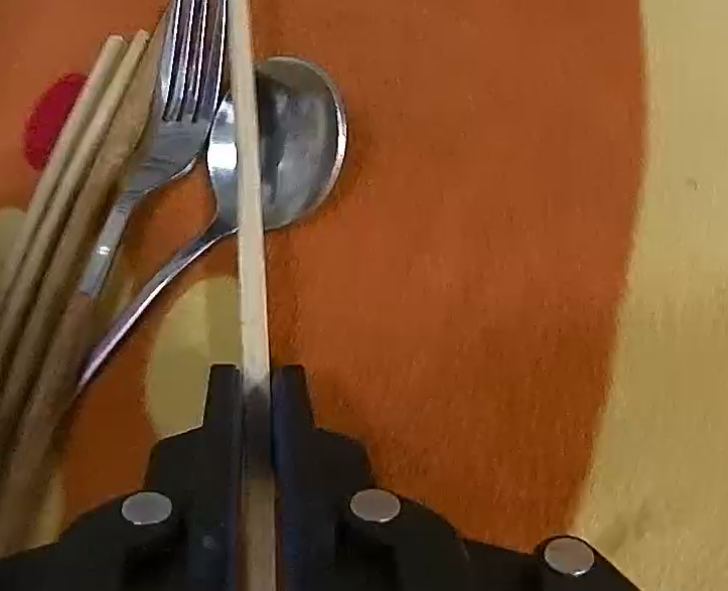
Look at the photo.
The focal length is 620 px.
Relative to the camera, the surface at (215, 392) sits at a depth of 11 cm.
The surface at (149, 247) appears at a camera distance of 15 cm.
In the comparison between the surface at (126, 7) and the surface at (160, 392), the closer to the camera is the surface at (160, 392).
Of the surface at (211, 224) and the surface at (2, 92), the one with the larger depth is the surface at (2, 92).
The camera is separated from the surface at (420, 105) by 15 cm.
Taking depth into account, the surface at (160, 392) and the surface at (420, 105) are 9 cm apart.
